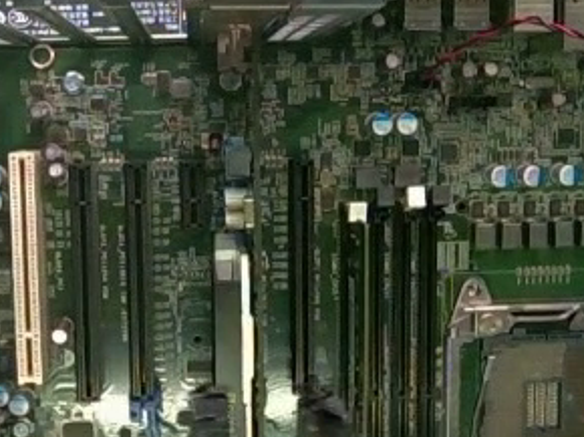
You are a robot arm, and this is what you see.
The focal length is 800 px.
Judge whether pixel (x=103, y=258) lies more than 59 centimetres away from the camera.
no

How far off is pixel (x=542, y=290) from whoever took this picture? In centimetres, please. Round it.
32 centimetres

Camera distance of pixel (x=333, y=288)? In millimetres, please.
309 millimetres

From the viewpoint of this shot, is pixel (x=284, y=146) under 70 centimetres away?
yes

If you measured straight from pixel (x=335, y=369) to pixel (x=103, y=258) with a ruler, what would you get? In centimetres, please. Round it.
10 centimetres

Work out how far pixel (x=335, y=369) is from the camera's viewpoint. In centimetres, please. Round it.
31 centimetres

